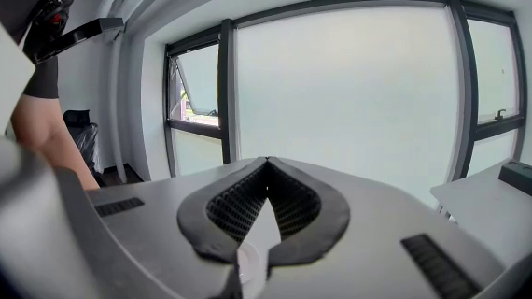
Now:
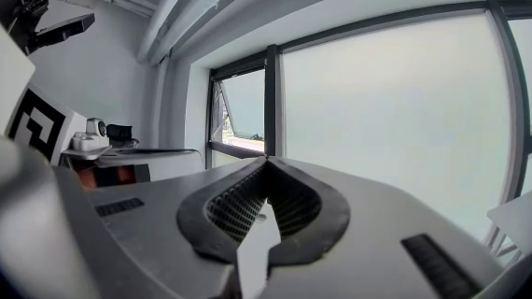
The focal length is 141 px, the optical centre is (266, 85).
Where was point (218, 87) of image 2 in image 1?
[174, 63]
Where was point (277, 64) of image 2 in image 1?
[231, 39]
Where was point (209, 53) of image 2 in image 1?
[163, 27]
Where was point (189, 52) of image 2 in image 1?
[143, 27]
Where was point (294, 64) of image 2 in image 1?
[248, 40]
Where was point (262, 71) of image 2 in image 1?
[216, 46]
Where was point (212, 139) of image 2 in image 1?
[170, 117]
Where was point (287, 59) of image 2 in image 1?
[242, 34]
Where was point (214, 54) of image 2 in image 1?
[168, 28]
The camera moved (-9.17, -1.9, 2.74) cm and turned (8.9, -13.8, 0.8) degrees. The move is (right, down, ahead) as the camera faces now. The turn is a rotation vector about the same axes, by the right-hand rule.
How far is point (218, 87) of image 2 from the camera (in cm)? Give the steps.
Match in image 1: (174, 63)
Lens distortion: too large to triangulate
Depth ≈ 161.2 cm
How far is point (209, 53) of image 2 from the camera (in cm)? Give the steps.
Match in image 1: (163, 27)
Lens distortion: too large to triangulate
Depth ≈ 120.8 cm
